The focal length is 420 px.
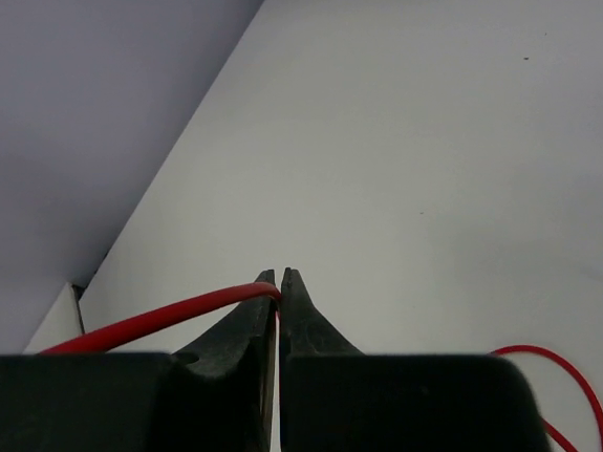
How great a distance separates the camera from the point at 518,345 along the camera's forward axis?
19.4 cm

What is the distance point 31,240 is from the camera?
61.7 cm

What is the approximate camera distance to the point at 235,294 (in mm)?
109

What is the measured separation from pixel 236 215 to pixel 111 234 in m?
0.355

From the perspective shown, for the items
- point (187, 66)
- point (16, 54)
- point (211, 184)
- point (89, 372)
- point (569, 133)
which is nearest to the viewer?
point (89, 372)

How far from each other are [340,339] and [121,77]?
62.5 centimetres

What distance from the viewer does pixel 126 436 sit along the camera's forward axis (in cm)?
3.0

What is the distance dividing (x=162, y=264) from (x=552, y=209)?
1.320 feet

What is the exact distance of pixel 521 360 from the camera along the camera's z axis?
192 mm

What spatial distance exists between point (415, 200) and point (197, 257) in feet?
0.822

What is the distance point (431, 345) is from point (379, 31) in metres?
0.284

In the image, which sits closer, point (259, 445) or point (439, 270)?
point (259, 445)

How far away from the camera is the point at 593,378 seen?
0.171m

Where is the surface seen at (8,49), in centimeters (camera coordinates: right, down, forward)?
(-37.6, -22.6, 52.2)

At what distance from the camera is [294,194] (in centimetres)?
36.4

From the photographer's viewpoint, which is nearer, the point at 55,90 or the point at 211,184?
the point at 211,184

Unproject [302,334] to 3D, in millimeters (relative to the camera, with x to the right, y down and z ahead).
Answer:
(0, 23, 88)

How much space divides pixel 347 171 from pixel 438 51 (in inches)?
4.41

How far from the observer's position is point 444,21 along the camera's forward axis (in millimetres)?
322

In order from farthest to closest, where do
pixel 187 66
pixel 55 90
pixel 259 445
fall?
pixel 187 66 > pixel 55 90 > pixel 259 445

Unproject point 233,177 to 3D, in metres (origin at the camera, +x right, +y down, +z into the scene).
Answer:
(-0.074, -0.053, 0.451)

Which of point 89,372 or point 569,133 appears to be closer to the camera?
point 89,372

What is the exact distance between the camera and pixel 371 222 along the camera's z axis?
289 mm
